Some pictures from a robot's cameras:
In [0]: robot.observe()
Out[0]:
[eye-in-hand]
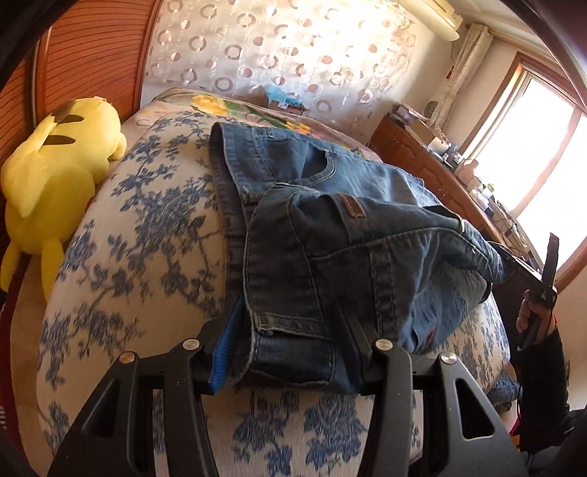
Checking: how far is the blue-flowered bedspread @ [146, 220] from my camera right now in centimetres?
about 16.2 centimetres
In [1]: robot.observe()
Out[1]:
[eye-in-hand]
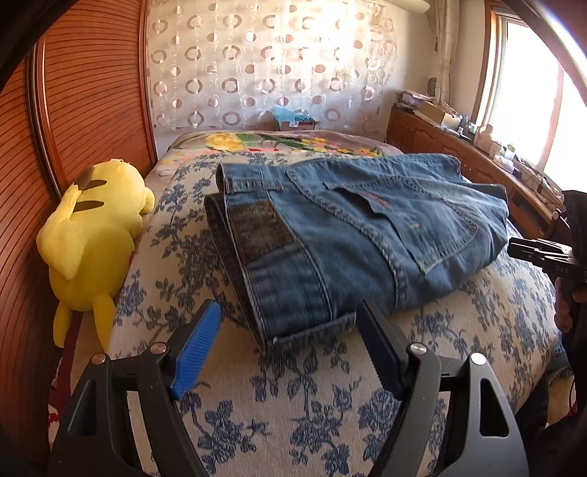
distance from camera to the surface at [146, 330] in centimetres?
about 14.4 centimetres
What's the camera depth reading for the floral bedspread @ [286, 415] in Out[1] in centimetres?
about 11.3 centimetres
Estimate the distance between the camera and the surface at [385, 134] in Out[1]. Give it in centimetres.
about 204.6 centimetres
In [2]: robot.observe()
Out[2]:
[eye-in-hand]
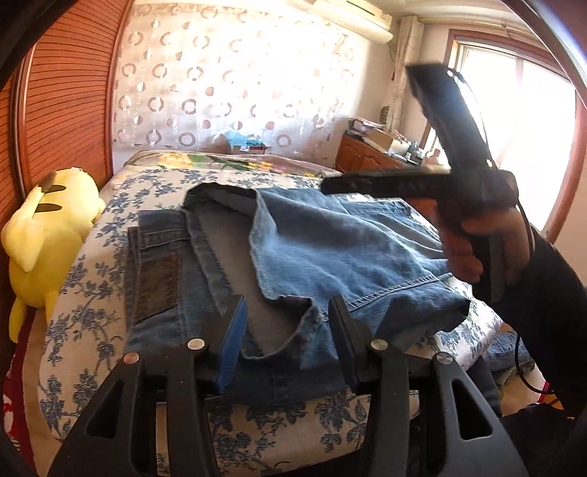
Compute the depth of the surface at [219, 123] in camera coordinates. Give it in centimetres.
about 179.7 centimetres
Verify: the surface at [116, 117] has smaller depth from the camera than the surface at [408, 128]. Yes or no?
yes
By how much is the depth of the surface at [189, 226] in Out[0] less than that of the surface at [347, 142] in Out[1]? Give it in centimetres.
112.7 centimetres
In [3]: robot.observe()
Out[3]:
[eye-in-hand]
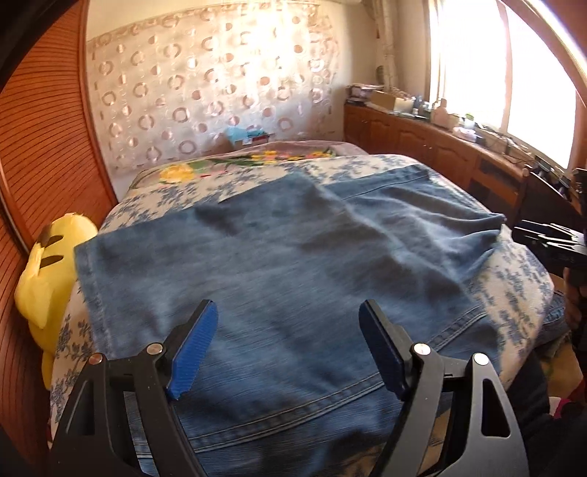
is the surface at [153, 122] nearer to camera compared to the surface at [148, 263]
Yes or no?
no
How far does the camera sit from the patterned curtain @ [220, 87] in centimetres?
about 156.3 centimetres
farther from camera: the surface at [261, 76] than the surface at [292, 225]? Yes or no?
yes
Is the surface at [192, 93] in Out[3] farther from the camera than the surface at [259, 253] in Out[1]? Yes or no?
yes
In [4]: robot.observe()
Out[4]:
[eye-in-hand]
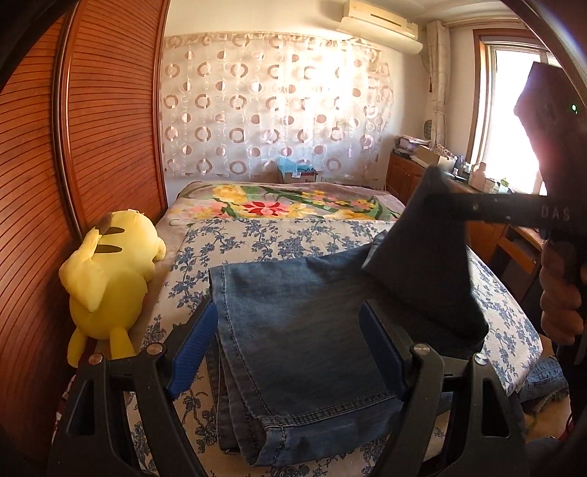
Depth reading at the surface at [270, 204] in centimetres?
about 124.0 centimetres
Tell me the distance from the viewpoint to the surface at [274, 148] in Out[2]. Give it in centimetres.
about 210.3 centimetres
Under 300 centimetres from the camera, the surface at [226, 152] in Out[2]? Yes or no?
yes
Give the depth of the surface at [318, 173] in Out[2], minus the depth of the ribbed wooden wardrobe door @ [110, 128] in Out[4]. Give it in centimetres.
96.2 centimetres
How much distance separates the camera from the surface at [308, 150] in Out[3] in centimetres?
about 134.1 centimetres
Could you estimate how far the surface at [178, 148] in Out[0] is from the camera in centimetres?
about 23.5 centimetres
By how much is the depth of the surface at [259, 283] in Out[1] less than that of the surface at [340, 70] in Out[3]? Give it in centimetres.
157.6 centimetres
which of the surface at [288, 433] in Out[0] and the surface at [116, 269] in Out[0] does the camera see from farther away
the surface at [116, 269] in Out[0]
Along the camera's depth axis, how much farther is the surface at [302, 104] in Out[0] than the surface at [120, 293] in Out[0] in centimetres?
about 167.6 centimetres
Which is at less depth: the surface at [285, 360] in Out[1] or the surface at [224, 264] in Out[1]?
the surface at [285, 360] in Out[1]
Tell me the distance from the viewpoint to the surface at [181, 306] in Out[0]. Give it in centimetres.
about 13.4 centimetres
